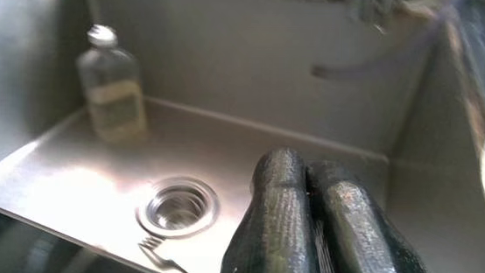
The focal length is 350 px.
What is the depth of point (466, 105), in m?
0.25
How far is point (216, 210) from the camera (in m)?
0.47
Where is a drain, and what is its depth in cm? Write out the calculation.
Location: (182, 206)
Edges: (137, 210), (217, 204)
Size in pixels = √((217 − 137)² + (210 − 204)²) = 80 px
Actual size ≈ 10.6 cm
Depth = focal length × actual size / size in pixels = 350 × 10.6 / 80 = 46.4 cm
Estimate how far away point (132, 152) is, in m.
0.55
